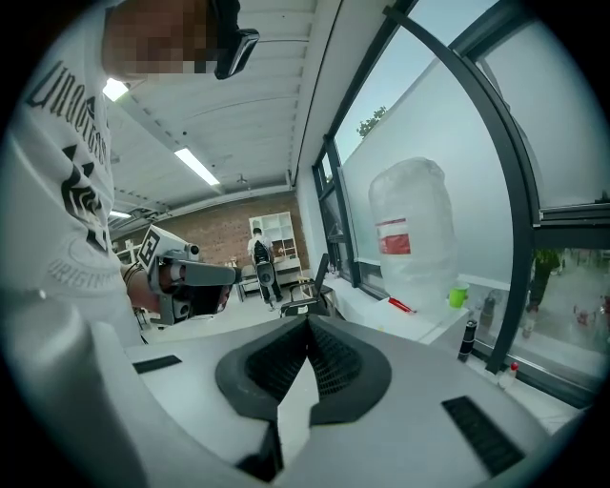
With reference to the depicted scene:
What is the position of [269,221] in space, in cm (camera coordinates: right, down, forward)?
(-94.8, -56.9, 343.6)

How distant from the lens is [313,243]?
2.859 metres

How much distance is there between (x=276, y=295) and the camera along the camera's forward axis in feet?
9.528

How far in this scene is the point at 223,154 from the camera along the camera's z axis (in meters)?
2.037

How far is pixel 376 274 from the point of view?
5.321ft

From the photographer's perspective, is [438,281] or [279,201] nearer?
[438,281]

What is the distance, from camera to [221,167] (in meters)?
2.362

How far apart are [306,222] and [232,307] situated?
2480 mm

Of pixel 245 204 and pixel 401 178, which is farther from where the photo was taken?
pixel 245 204

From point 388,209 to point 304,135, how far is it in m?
2.048

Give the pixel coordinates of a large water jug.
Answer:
[409,234]

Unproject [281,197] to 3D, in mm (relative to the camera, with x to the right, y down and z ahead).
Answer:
(-685, -1228, 3618)

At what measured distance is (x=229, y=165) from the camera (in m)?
2.381

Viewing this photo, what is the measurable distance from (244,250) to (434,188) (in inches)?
147.04

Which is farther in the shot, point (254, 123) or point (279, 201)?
point (279, 201)

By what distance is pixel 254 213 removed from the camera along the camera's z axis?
3497mm

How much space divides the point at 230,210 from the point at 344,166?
9.887 feet

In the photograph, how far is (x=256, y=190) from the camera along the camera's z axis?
3266 millimetres
